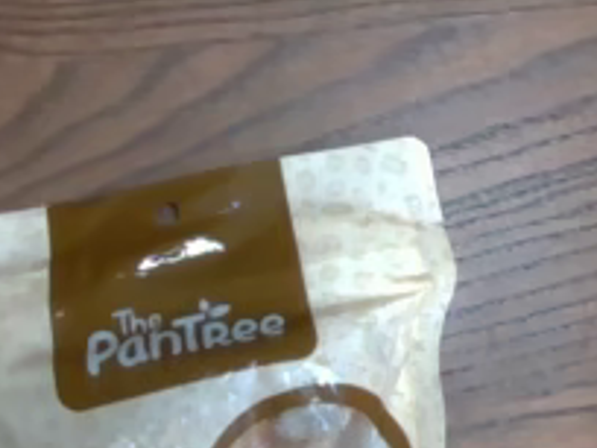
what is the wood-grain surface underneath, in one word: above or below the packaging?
Below
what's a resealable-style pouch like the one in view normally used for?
It's normally used to store and sell food or other dry goods.
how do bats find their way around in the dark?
Most bats use echolocation, making calls and listening for the echoes.
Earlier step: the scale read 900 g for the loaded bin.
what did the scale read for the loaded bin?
900 g
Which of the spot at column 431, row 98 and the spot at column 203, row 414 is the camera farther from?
the spot at column 431, row 98
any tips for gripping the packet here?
Grip it gently by the flat top edge so you don't tear it or crush what's inside.
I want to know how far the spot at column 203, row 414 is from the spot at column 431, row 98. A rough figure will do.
12 cm
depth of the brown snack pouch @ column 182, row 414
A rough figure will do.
26 cm
